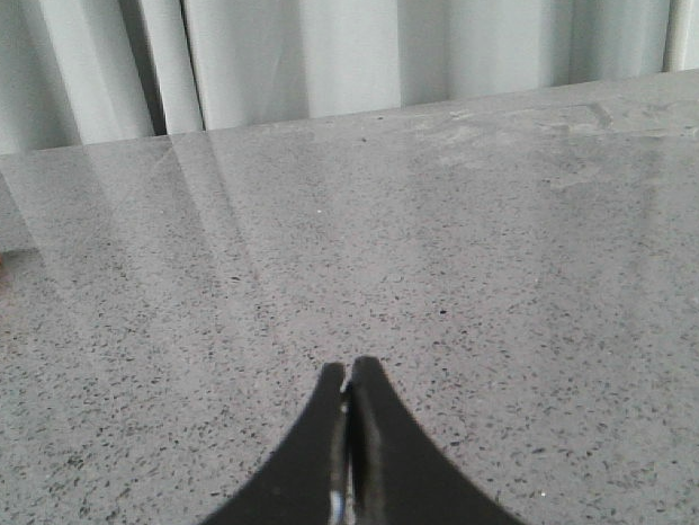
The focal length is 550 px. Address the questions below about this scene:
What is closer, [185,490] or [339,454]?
[339,454]

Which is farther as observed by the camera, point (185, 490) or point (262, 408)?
point (262, 408)

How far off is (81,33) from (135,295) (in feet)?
1.331

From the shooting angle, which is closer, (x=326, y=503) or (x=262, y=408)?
(x=326, y=503)

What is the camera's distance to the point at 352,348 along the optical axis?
255 mm

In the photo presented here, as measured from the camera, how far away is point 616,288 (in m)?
0.272

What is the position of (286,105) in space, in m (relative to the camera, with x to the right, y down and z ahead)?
(-0.074, -0.184, 0.646)

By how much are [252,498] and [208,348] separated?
0.209 meters

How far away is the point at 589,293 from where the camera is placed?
0.271 meters

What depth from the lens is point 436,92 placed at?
64.6 centimetres

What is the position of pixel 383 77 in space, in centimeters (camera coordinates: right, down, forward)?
(3.8, -21.0, 62.5)

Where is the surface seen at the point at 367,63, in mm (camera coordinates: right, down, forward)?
(20, -223, 619)

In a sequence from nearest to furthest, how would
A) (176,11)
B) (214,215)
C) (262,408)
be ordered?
(262,408) → (214,215) → (176,11)

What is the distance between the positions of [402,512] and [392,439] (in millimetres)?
18

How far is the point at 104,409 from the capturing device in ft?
0.786

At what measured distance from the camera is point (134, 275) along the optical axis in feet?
1.134

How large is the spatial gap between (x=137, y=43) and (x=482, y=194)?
1.455 feet

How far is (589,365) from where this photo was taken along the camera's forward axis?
0.228 meters

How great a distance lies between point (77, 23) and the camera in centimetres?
58.4

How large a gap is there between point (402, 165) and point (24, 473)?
1.127 ft

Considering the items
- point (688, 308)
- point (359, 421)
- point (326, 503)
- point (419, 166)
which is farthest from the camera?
point (419, 166)

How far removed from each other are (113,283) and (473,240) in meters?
0.220

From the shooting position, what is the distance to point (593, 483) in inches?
7.11
